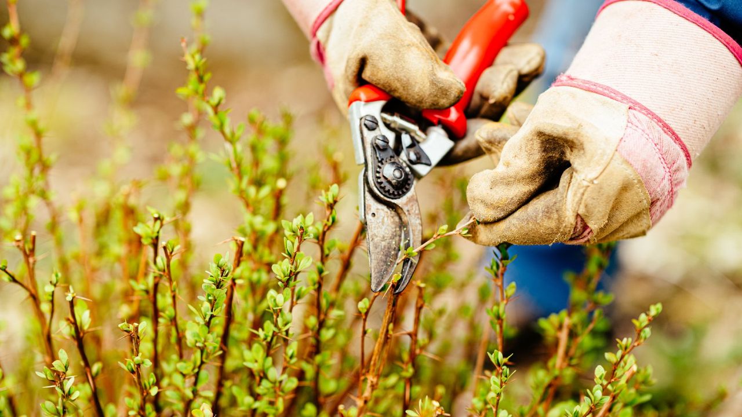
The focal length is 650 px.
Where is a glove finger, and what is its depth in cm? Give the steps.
Location: (532, 220)
Opposite edges: (474, 241), (566, 207)
Apparent span = √((566 - 474)² + (241 - 207)²) = 98 px
Real span ≈ 5.9 cm
Distance from the camera = focal length · real span / apparent span = 650 · 5.9 / 98 = 39.1 cm
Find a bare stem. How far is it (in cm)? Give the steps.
Location: (378, 351)
Opposite edges: (360, 416), (395, 284)
Apparent span = √((395 - 360)² + (416 - 284)²) = 137 px
Real span ≈ 8.3 cm
Distance from the camera = focal length · real span / apparent span = 650 · 8.3 / 137 = 39.4 cm
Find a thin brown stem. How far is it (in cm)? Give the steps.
Location: (228, 325)
Opposite edges: (214, 414), (240, 237)
Apparent span = √((240 - 214)² + (414 - 237)²) = 179 px
Real span ≈ 11.3 cm
Distance from the camera = focal length · real span / apparent span = 650 · 11.3 / 179 = 41.0 cm
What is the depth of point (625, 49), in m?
0.392
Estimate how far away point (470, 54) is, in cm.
48.7
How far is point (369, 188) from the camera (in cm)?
41.7
